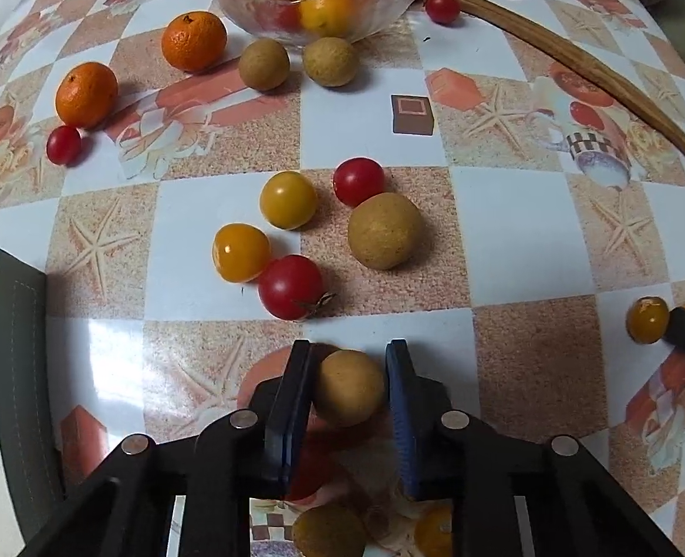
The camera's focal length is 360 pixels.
[INFO] point (115, 30) or point (94, 373) farther away: point (115, 30)
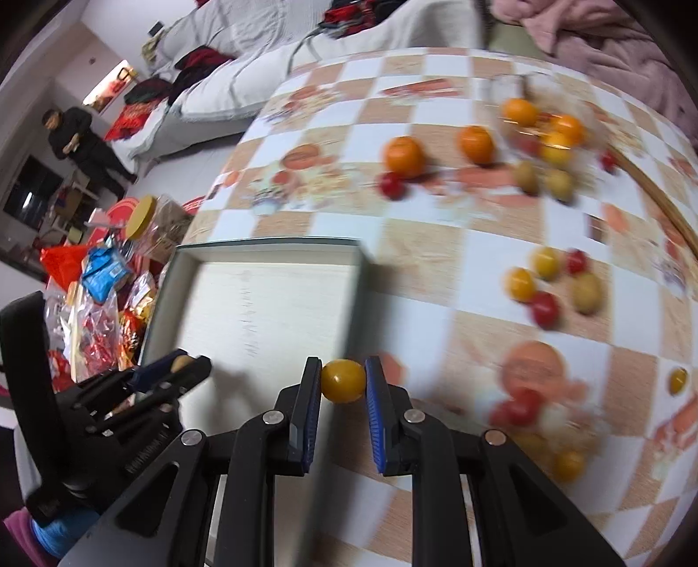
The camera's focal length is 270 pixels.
[INFO] point (149, 182) or the yellow tomato seen at (343, 380) farther away: point (149, 182)
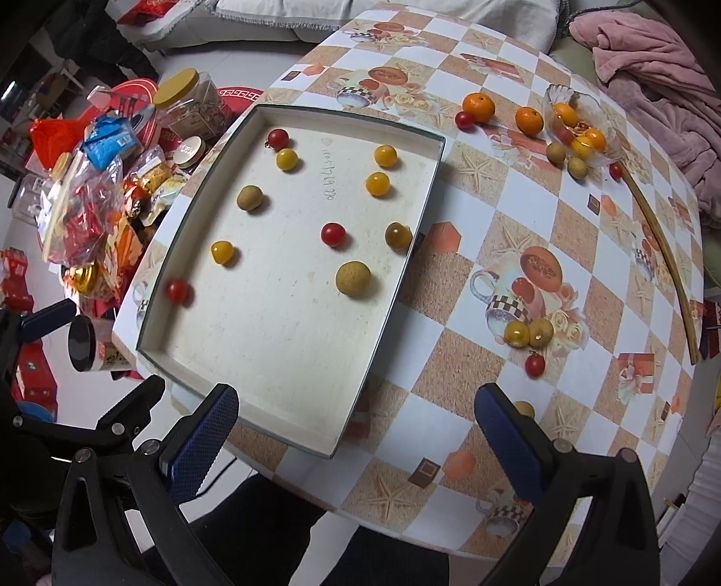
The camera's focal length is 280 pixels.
[INFO] point (278, 438) or point (512, 130) farther away: point (512, 130)
